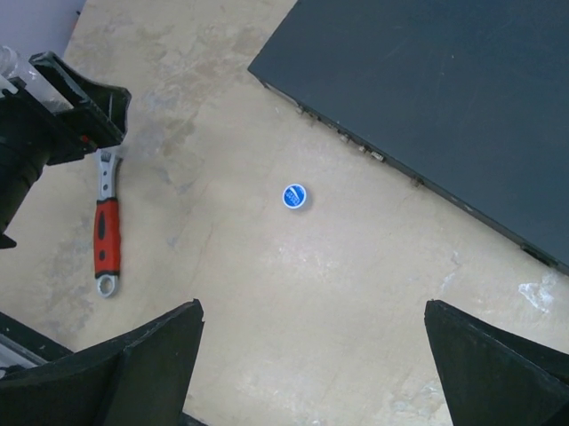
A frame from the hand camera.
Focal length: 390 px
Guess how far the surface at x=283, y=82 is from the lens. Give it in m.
0.443 m.
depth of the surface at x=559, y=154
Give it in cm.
31.6 cm.
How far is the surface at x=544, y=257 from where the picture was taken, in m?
0.316 m.
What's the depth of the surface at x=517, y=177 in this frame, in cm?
32.5 cm.
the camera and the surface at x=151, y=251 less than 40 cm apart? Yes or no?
No.
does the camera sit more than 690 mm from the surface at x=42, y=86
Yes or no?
No.
